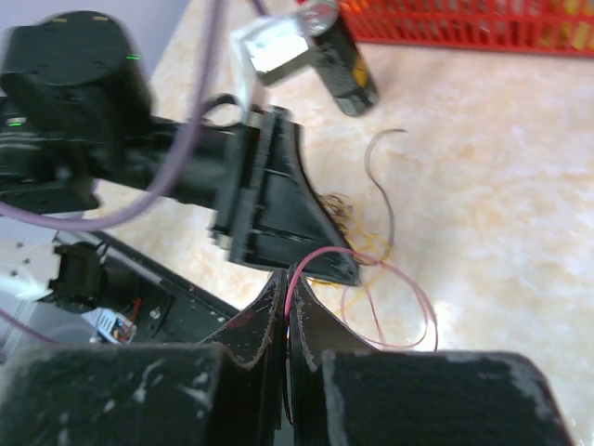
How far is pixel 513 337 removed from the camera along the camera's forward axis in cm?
33.4

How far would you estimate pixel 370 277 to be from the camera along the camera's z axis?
417 millimetres

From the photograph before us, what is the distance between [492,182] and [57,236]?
806 mm

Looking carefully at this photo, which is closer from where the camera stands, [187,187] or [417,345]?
[187,187]

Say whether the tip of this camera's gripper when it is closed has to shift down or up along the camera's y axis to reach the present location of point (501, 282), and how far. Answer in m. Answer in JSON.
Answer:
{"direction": "down", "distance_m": 0.035}

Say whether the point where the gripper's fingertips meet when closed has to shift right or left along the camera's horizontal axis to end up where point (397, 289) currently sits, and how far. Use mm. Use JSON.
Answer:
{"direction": "right", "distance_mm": 114}

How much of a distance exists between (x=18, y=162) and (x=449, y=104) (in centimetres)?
42.7

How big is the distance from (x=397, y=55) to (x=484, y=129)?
0.553 feet

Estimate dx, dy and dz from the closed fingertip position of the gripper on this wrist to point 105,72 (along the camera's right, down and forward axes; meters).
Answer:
(-0.092, -0.097, 0.030)

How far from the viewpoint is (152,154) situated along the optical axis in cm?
23.8

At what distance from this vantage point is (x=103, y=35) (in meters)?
0.188

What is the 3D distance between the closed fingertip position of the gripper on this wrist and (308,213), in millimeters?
87

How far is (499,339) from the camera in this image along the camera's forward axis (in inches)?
13.32

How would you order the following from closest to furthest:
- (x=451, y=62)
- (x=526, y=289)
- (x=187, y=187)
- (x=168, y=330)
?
(x=187, y=187)
(x=526, y=289)
(x=451, y=62)
(x=168, y=330)

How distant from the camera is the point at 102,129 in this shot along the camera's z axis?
0.675 feet

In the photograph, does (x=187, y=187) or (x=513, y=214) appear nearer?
(x=187, y=187)

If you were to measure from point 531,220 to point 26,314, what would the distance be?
89.9 cm

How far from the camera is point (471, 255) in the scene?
1.220 feet

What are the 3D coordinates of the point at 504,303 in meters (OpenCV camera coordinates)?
(0.199, 0.074, 0.345)

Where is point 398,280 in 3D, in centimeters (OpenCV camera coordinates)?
(11.2, 6.0, 40.1)

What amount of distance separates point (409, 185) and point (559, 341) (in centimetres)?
21.0

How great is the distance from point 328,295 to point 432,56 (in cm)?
33.3

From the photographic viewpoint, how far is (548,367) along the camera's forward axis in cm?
31.5

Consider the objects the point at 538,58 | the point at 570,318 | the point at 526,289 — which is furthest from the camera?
the point at 538,58

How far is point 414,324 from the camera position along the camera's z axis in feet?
1.244

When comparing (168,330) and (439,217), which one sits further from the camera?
(168,330)

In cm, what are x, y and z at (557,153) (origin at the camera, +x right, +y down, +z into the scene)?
(26.2, -7.3, 36.2)
